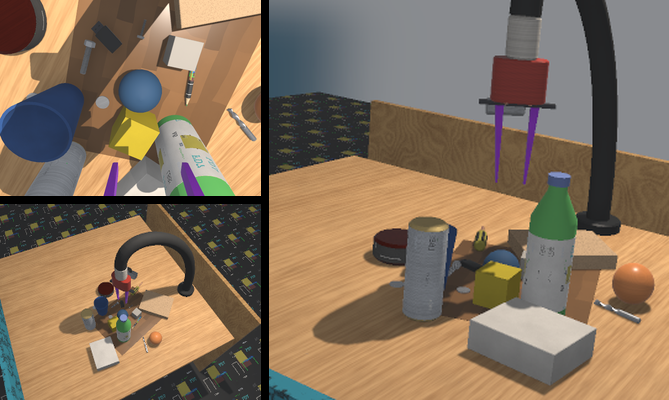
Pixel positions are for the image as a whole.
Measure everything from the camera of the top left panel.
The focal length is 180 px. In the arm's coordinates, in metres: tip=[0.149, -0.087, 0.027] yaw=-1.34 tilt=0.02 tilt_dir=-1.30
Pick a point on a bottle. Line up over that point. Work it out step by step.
Bottle: pixel (191, 151)
Going straight down, the gripper lands at: (141, 98)
Error right in the picture ≈ 0.057 m
Error up in the picture ≈ -0.050 m
Picture right, in the arm's axes = (cos(yaw), sin(yaw)) = (cos(-1.34), sin(-1.34)) = (0.229, -0.973)
Picture up, in the arm's axes = (-sin(yaw), cos(yaw)) = (0.973, 0.229)
Move = error right × picture right + error up × picture up = 0.057 × (0.229, -0.973) + (-0.050) × (0.973, 0.229) = (-0.036, -0.067) m
New position = tip + move = (0.149, -0.087) + (-0.036, -0.067) = (0.113, -0.154) m
Distance to move = √((-0.036)² + (-0.067)²) = 0.076 m
Lined up already (within 0.02 m)? 0.076 ≥ 0.02, so no
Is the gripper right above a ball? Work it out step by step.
Ball: pixel (139, 90)
Going straight down, the gripper lands at: (141, 98)
Error right in the picture ≈ -0.001 m
Error up in the picture ≈ 0.009 m
Picture right, in the arm's axes = (cos(yaw), sin(yaw)) = (cos(-1.34), sin(-1.34)) = (0.229, -0.973)
Picture up, in the arm's axes = (-sin(yaw), cos(yaw)) = (0.973, 0.229)
Move = error right × picture right + error up × picture up = -0.001 × (0.229, -0.973) + 0.009 × (0.973, 0.229) = (0.009, 0.003) m
New position = tip + move = (0.149, -0.087) + (0.009, 0.003) = (0.158, -0.084) m
Distance to move = √(0.009² + 0.003²) = 0.009 m
Lined up (within 0.02 m)? 0.009 < 0.02, so yes
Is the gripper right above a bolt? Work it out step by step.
Bolt: pixel (142, 30)
Going straight down, the gripper lands at: (141, 98)
Error right in the picture ≈ 0.003 m
Error up in the picture ≈ 0.074 m
Picture right, in the arm's axes = (cos(yaw), sin(yaw)) = (cos(-1.34), sin(-1.34)) = (0.229, -0.973)
Picture up, in the arm's axes = (-sin(yaw), cos(yaw)) = (0.973, 0.229)
Move = error right × picture right + error up × picture up = 0.003 × (0.229, -0.973) + 0.074 × (0.973, 0.229) = (0.073, 0.014) m
New position = tip + move = (0.149, -0.087) + (0.073, 0.014) = (0.222, -0.073) m
Distance to move = √(0.073² + 0.014²) = 0.074 m
Lined up (within 0.02 m)? 0.074 ≥ 0.02, so no
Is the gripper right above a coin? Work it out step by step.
Coin: pixel (102, 102)
Going straight down, the gripper lands at: (141, 98)
Error right in the picture ≈ -0.053 m
Error up in the picture ≈ -0.029 m
Picture right, in the arm's axes = (cos(yaw), sin(yaw)) = (cos(-1.34), sin(-1.34)) = (0.229, -0.973)
Picture up, in the arm's axes = (-sin(yaw), cos(yaw)) = (0.973, 0.229)
Move = error right × picture right + error up × picture up = -0.053 × (0.229, -0.973) + (-0.029) × (0.973, 0.229) = (-0.040, 0.045) m
New position = tip + move = (0.149, -0.087) + (-0.040, 0.045) = (0.109, -0.042) m
Distance to move = √((-0.040)² + 0.045²) = 0.060 m
Lined up (within 0.02 m)? 0.060 ≥ 0.02, so no
